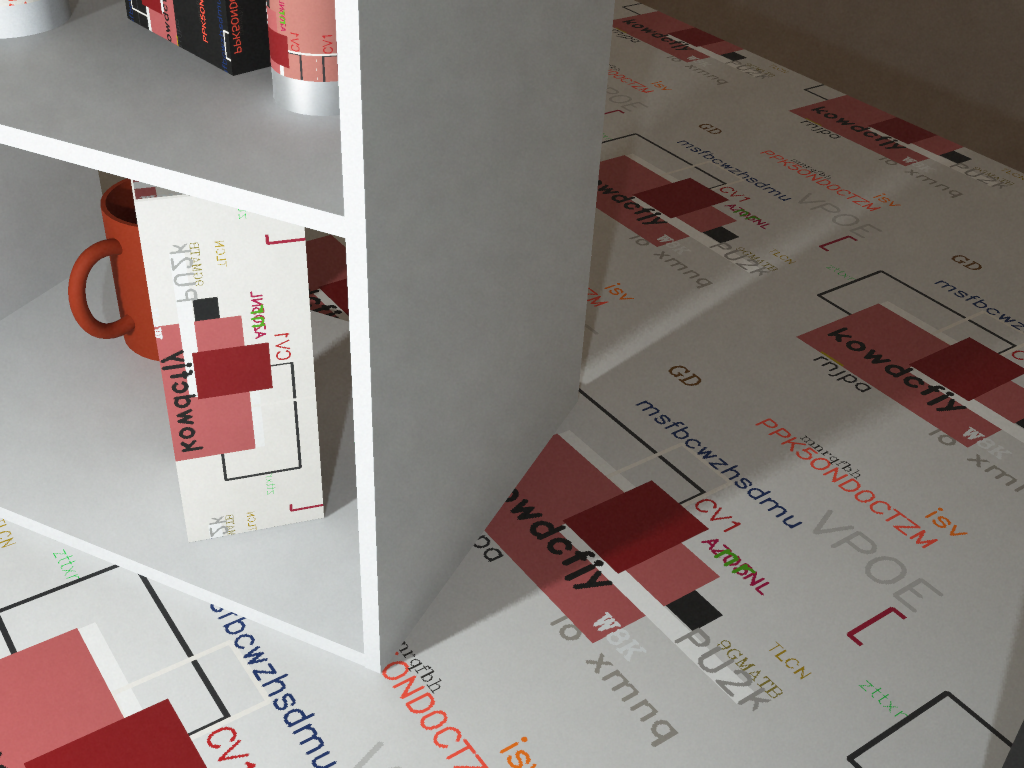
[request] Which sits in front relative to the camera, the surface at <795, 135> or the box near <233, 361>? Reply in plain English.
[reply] Pretty sure it's the box near <233, 361>.
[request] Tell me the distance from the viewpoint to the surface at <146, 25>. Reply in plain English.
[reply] 57.5 cm.
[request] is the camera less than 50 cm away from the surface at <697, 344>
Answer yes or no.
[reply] No
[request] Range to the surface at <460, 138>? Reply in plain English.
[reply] 47.8 cm, roughly.
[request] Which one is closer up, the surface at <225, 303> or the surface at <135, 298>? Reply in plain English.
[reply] The surface at <225, 303> sits closer.
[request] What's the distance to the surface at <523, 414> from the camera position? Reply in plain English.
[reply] It's 65.6 cm away.
